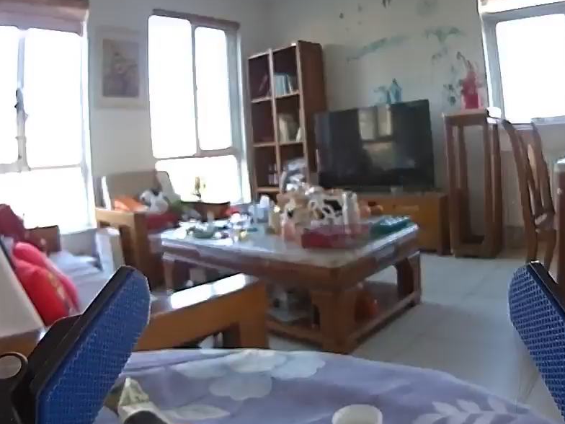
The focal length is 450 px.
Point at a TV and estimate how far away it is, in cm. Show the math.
Pixel: (367, 148)
Endpoints: (370, 107), (378, 188)
Apparent size = √((378 − 370)² + (188 − 107)²) = 81 px
Actual size ≈ 68.7 cm
Distance from the camera = focal length × actual size / apparent size = 450 × 68.7 / 81 = 381.7 cm
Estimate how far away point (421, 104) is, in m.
3.450
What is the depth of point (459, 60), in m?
3.570
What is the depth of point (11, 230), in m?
2.056
